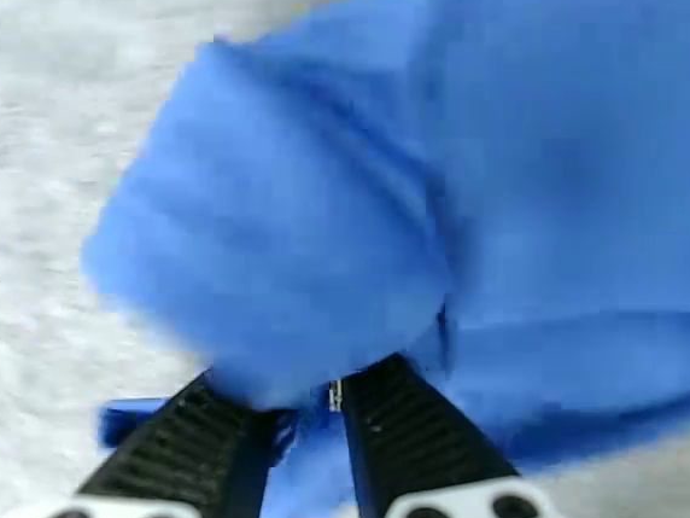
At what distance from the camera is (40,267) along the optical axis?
146mm

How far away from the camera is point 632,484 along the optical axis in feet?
0.67

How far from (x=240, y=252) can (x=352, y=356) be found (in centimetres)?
3.1

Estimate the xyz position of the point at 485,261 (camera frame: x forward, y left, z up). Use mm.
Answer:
(128, -32, -1)

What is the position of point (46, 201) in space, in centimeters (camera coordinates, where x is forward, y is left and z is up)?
(13.7, 7.5, 1.4)

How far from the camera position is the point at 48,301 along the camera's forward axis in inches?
5.98

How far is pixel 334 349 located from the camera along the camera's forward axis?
11.3cm

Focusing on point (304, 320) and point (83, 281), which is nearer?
point (304, 320)

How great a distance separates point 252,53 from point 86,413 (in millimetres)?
126

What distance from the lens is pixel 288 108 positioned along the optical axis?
0.363ft

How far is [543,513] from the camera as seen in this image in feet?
0.24

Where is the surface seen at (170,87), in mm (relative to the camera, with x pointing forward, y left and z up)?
(125, 40, 39)

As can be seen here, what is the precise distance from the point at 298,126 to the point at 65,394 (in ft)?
0.39

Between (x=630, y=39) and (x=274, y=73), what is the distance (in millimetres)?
73

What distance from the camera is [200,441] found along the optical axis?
90mm

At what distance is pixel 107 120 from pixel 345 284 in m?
0.07

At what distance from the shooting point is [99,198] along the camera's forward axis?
137 mm

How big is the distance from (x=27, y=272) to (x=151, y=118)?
5.7cm

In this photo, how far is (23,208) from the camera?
0.14m

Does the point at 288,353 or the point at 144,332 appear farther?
the point at 144,332

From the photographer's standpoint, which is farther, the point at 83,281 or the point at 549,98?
the point at 83,281
